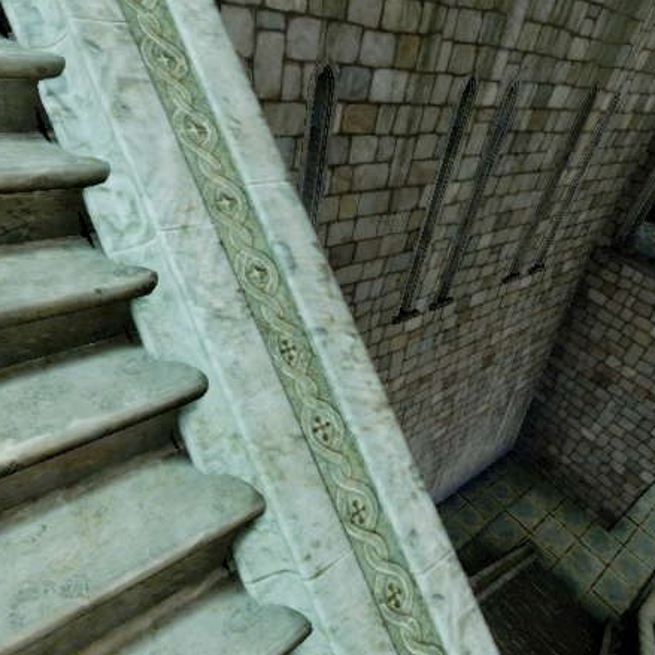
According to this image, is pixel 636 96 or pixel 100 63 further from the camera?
pixel 636 96

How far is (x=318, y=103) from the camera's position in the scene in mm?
4945

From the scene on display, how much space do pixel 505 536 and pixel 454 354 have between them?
6.63 metres

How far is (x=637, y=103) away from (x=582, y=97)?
7.43ft

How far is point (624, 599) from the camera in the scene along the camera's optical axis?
11.7 meters

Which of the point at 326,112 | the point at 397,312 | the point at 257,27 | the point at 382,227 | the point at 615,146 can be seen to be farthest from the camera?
the point at 615,146

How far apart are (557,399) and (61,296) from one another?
47.9ft

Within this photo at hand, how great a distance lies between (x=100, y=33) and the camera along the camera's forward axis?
5.28ft

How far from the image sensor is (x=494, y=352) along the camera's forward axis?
11.0 meters

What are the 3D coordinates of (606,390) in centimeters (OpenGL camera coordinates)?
(763, -172, -1239)

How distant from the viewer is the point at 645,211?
10.8 metres

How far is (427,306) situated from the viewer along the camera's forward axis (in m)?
8.28

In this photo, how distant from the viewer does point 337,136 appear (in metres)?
5.15

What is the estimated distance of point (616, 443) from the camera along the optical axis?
12.5 meters

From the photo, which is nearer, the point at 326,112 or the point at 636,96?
the point at 326,112

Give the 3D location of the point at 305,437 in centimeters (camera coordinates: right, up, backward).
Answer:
(-7, -35, -149)

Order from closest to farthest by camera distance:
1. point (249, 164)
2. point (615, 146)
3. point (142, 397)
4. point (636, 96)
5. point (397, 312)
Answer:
point (142, 397) → point (249, 164) → point (397, 312) → point (636, 96) → point (615, 146)

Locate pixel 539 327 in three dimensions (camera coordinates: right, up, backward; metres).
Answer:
(5.51, -0.02, -11.99)

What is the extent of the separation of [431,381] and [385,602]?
8.43 meters

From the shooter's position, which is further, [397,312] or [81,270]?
[397,312]

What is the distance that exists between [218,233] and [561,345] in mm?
13578

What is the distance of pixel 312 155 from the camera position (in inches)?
206

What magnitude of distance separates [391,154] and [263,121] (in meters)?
4.26
